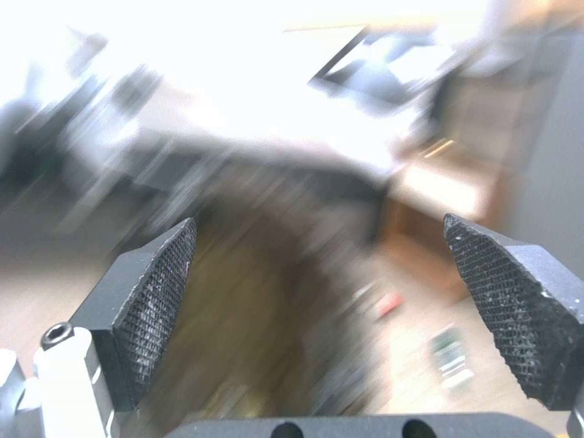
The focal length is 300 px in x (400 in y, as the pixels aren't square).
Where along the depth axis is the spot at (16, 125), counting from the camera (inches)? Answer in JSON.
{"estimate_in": 23.0}
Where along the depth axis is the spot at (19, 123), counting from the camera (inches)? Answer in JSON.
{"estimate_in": 23.1}
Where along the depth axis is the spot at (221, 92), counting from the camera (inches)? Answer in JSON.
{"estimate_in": 32.6}
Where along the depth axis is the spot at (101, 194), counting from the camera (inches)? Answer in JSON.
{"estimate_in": 29.6}
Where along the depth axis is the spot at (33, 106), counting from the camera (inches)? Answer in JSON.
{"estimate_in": 23.1}
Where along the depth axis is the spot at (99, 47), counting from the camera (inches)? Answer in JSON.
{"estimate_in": 23.6}
